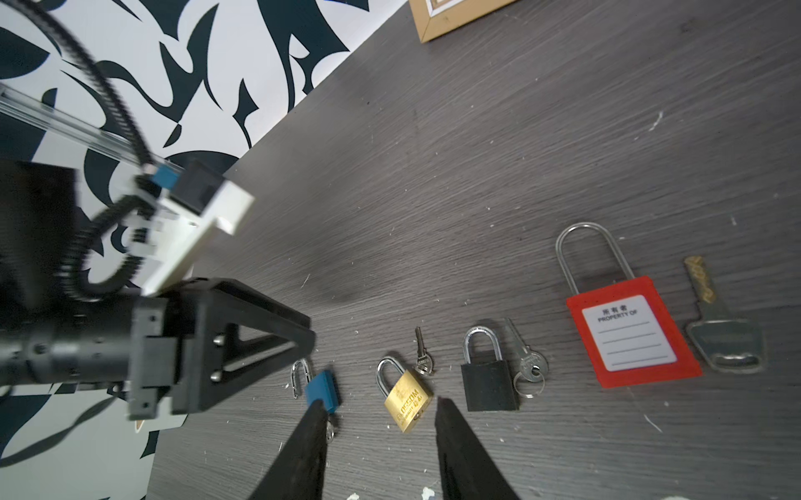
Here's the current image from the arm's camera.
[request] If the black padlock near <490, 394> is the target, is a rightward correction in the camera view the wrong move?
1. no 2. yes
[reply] 1.
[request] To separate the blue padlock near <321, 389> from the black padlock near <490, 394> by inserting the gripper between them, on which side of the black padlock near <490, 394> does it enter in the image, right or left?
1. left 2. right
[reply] 1.
